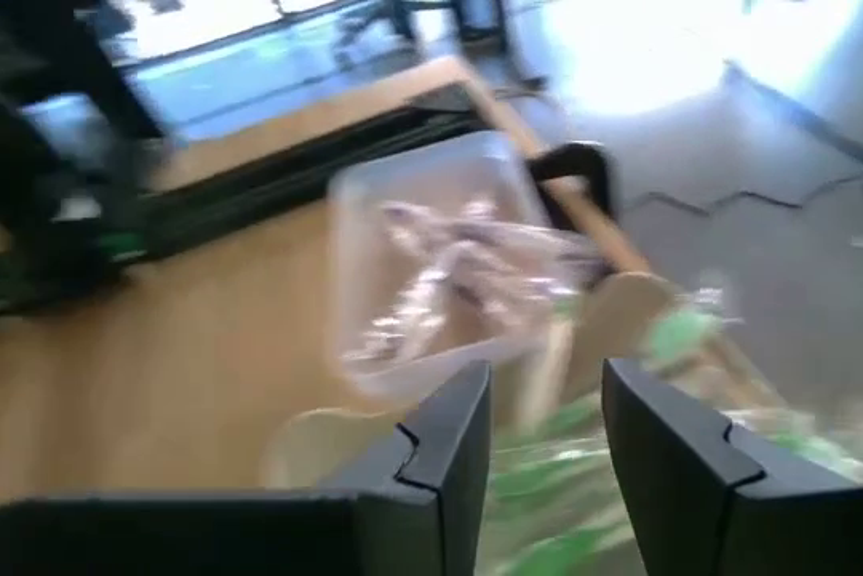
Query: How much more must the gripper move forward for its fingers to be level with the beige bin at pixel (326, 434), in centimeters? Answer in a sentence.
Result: The forward offset of the beige bin at pixel (326, 434) from the gripper's fingertips along the tool axis is 9.6 centimeters.
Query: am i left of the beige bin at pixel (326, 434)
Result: No.
